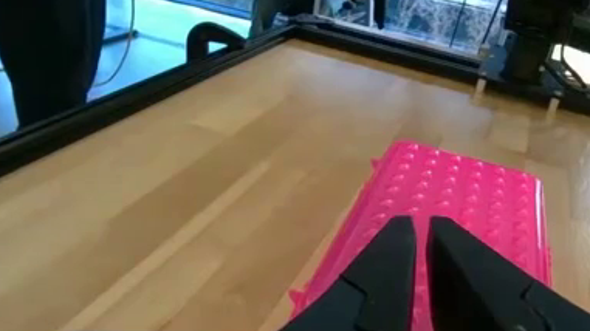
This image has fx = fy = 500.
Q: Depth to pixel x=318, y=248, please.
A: Approximately 0.369 m
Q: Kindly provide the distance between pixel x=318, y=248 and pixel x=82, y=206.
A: Approximately 0.174 m
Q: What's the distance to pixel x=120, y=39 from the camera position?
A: Approximately 3.277 m
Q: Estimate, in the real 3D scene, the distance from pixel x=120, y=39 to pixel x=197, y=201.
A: Approximately 3.139 m
